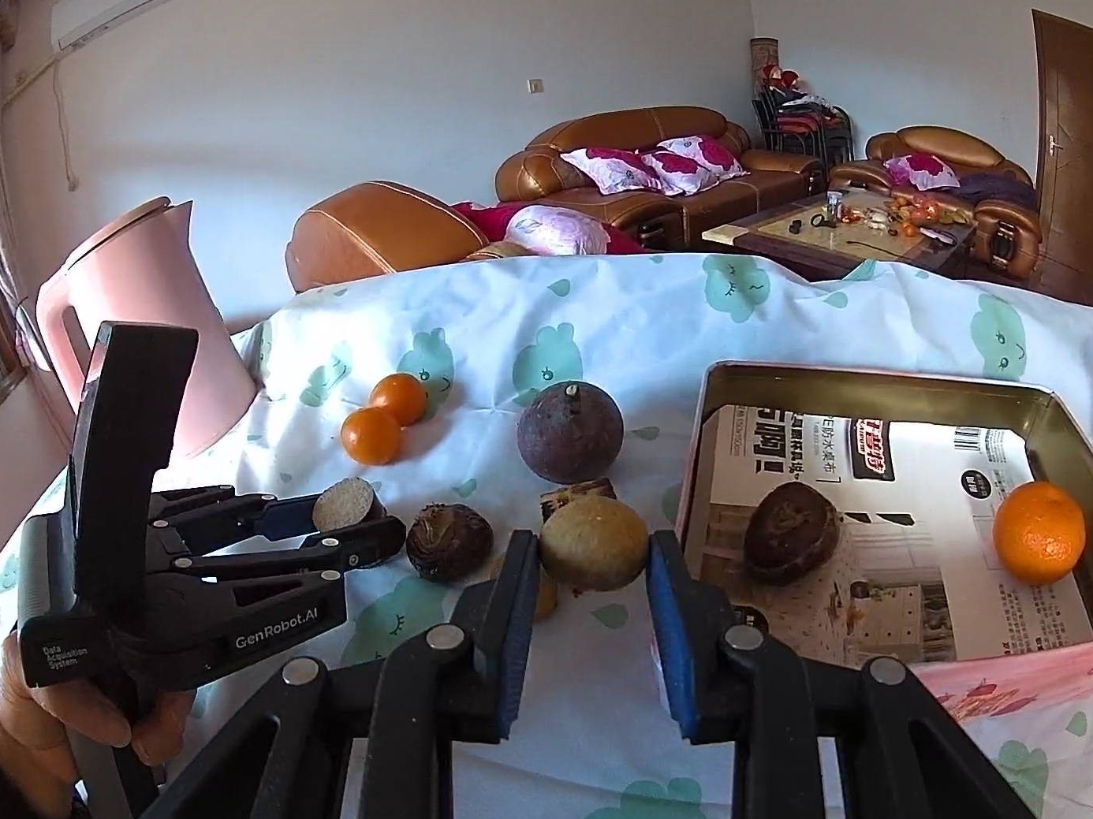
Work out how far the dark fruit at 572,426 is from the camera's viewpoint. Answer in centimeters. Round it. 21 cm
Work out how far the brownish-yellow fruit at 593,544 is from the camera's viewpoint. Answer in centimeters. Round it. 11 cm
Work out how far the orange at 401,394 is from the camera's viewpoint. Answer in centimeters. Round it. 29 cm
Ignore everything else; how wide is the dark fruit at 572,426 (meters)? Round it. 0.05 m
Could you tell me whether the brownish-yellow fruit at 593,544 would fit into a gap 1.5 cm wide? no
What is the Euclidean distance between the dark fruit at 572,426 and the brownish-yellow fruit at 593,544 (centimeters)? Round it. 10 cm
